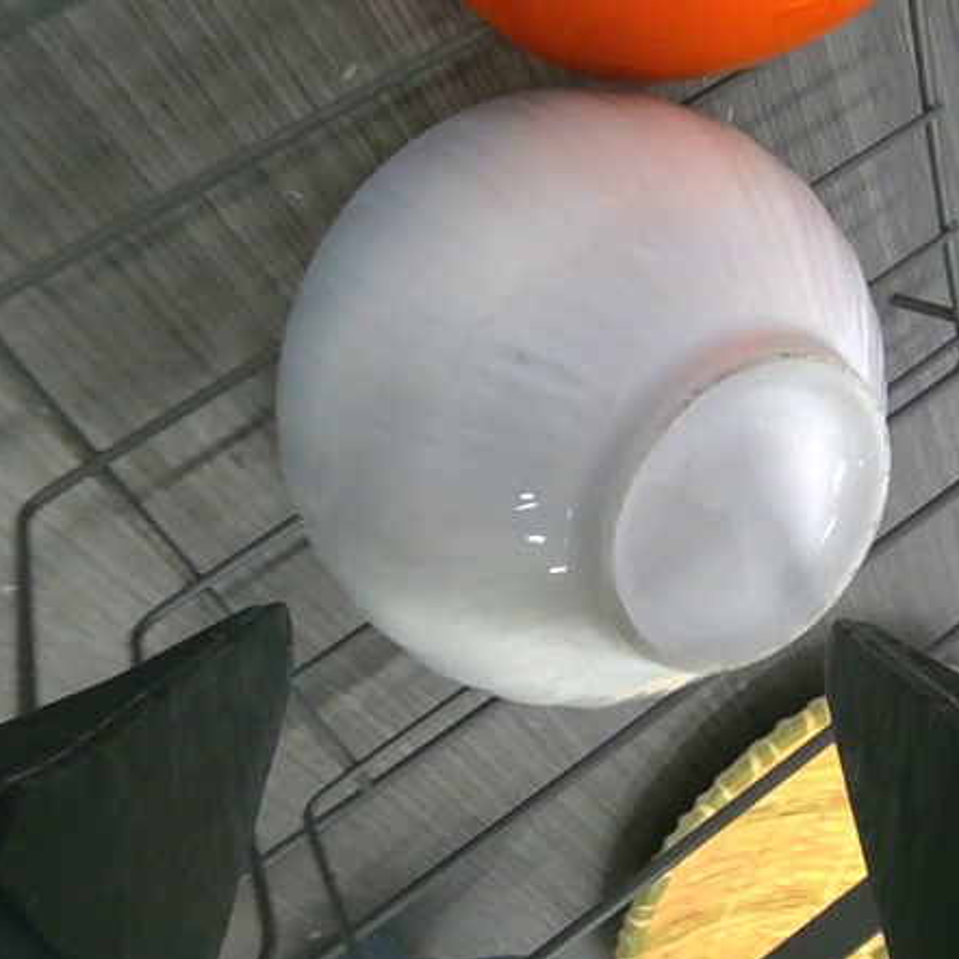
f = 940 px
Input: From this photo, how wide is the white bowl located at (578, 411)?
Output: The white bowl located at (578, 411): about 10.5 cm.
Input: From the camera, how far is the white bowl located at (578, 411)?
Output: 13.2 cm from the camera.
